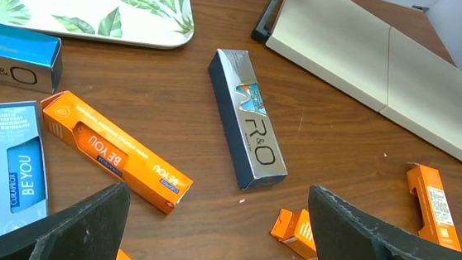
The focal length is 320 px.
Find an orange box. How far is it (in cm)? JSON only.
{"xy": [69, 117], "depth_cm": 31.5}
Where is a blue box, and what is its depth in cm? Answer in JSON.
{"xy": [17, 156], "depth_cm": 28.9}
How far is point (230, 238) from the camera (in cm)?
35.9
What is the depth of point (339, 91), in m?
0.55
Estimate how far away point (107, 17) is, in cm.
42.9
